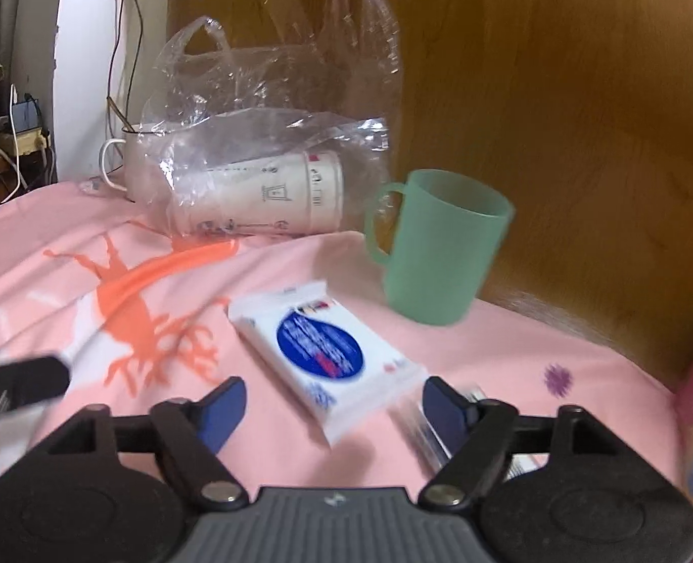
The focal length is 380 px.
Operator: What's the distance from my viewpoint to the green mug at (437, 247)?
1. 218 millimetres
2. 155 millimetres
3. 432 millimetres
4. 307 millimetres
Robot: 1
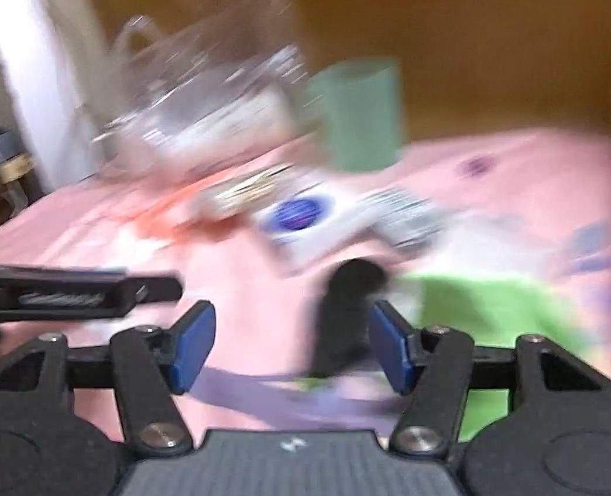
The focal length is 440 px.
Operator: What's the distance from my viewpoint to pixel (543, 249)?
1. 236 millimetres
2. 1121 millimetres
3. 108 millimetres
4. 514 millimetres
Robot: 1
